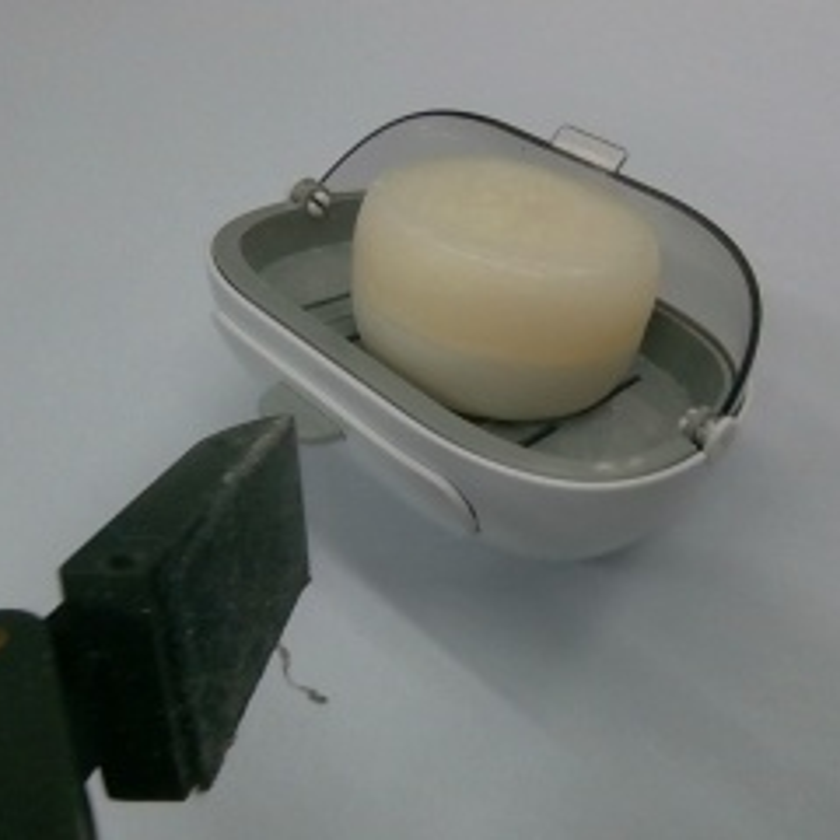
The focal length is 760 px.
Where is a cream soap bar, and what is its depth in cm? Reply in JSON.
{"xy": [509, 278], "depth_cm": 14.6}
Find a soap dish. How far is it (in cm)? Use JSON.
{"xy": [491, 449], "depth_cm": 13.7}
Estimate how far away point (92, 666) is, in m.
0.07
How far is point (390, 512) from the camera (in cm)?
20.1
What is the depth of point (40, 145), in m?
0.32
